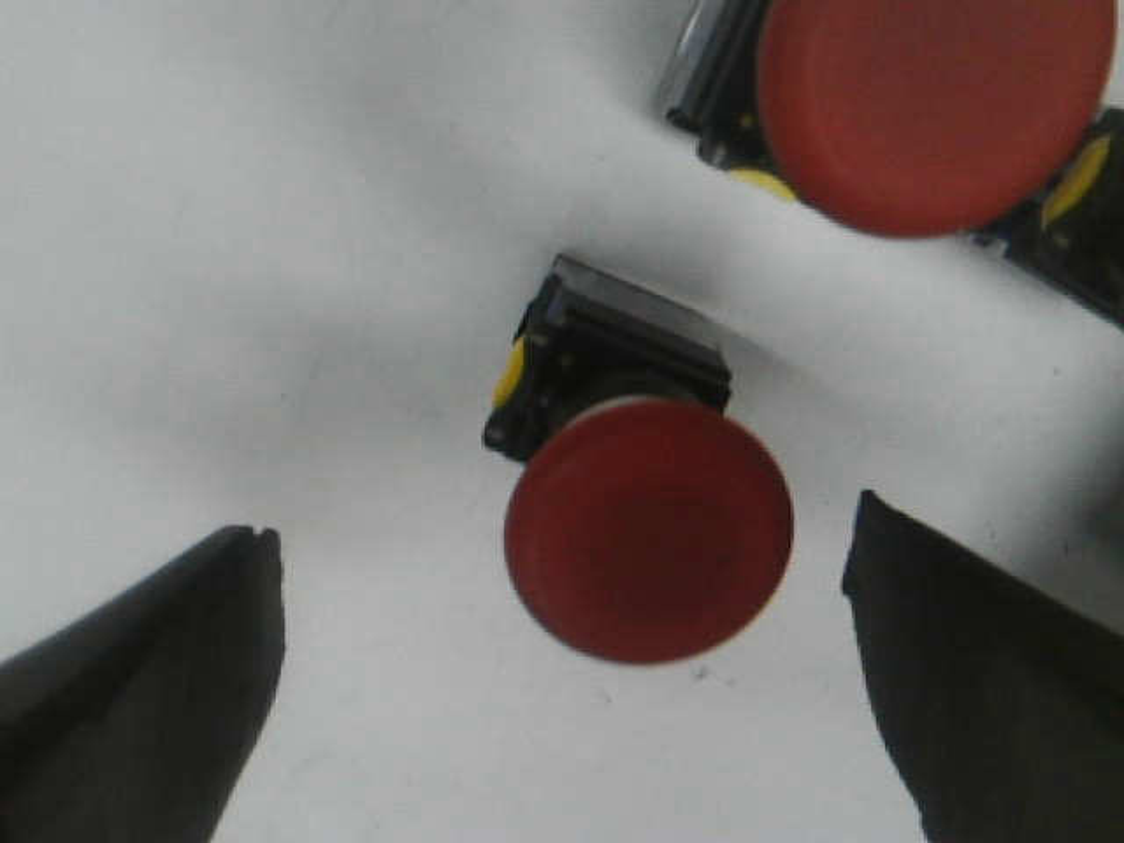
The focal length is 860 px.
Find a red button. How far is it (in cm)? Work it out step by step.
Pixel: (650, 517)
Edges: (508, 561), (788, 505)
Size in the image = √((788 − 508)² + (561 − 505)²) = 286 px
True size ≈ 3.8 cm
Depth = focal length × true size / size in the image = 860 × 3.8 / 286 = 11.4 cm
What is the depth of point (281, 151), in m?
0.17
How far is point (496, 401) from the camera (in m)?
0.15
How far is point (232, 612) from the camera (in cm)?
9.5
